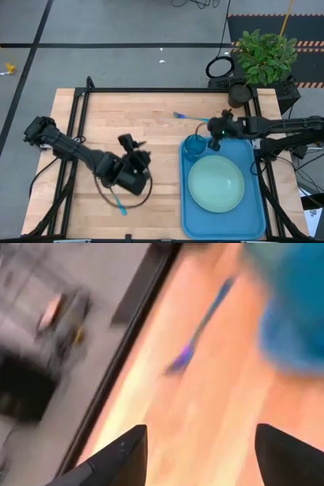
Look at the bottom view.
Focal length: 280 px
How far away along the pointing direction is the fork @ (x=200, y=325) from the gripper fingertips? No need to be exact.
39 centimeters
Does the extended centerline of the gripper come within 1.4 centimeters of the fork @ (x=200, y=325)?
nope
